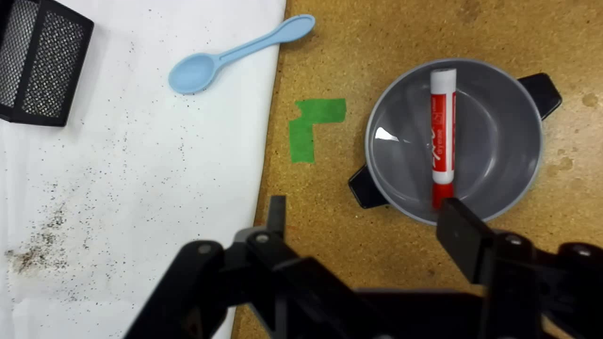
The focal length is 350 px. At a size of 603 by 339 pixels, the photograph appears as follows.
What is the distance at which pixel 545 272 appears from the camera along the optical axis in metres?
0.107

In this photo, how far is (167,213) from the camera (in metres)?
0.339

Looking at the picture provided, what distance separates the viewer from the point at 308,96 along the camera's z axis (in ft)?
1.050

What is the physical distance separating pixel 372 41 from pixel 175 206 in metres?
0.242

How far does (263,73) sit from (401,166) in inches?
5.97

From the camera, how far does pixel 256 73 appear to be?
32.0cm

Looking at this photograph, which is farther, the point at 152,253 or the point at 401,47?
the point at 152,253

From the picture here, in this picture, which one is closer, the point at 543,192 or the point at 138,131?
the point at 543,192

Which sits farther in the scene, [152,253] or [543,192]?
[152,253]

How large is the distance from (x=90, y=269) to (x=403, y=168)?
32.4 cm

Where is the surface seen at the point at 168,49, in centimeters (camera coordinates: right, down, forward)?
(-12.7, -11.8, 33.2)

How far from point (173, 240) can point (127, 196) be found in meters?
0.064

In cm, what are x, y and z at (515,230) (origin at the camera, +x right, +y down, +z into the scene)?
(18.9, 5.3, 30.5)

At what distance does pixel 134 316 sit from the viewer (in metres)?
0.347

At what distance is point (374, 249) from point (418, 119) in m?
0.125

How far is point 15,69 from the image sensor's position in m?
0.350

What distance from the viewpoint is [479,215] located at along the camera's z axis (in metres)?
0.258

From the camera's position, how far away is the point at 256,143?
0.323m

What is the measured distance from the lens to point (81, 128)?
0.346 m

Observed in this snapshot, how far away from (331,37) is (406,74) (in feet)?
0.305

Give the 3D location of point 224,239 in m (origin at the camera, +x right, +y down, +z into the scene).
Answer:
(-0.073, 0.066, 0.332)
